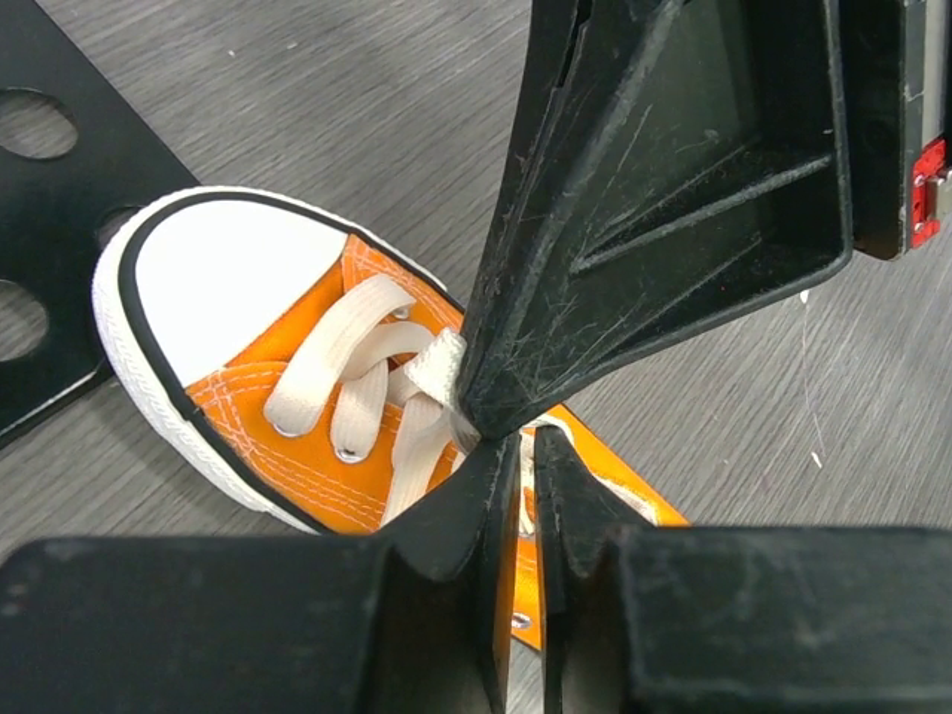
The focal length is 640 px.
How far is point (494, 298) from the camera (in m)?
0.114
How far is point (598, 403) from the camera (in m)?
0.257
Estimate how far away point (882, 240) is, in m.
0.119
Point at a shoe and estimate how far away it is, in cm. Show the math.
Position in the image: (278, 327)
Opposite edges: (201, 471), (368, 232)
Apparent size = sqrt((368 - 201)^2 + (471 - 232)^2) = 292 px
Actual size ≈ 8.2 cm
Distance from the camera = focal length * actual size / apparent size = 640 * 8.2 / 292 = 18.0 cm
